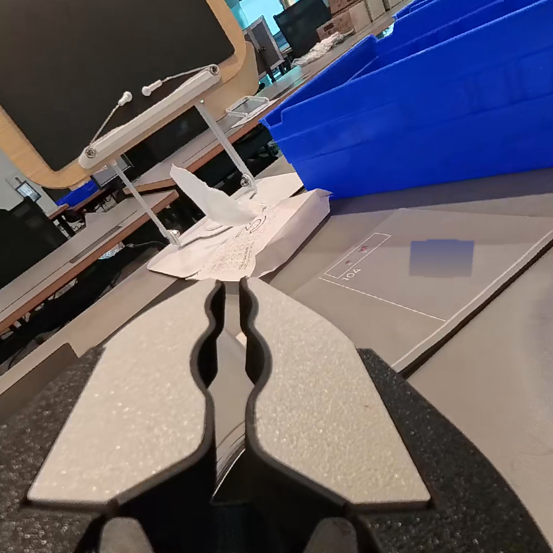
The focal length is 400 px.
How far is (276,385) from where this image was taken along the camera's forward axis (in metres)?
0.08

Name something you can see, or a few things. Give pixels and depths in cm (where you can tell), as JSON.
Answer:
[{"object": "white paper packet", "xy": [247, 246], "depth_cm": 37.4}, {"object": "grey mat", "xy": [456, 277]}]

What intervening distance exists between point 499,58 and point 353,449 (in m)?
0.28

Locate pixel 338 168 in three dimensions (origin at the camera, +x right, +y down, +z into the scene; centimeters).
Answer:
(5.5, -9.8, 40.3)

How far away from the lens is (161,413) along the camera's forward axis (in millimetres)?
73

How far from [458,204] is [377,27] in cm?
246.1

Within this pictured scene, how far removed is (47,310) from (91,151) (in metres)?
1.33

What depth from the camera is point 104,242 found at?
1.57 m

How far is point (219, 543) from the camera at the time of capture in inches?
6.54

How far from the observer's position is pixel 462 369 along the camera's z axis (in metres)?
0.19

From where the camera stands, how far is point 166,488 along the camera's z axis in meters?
0.06

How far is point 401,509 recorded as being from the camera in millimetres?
61

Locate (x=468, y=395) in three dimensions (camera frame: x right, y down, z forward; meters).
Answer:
(0.082, 0.053, 0.181)

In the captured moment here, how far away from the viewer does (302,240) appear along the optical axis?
0.38 m
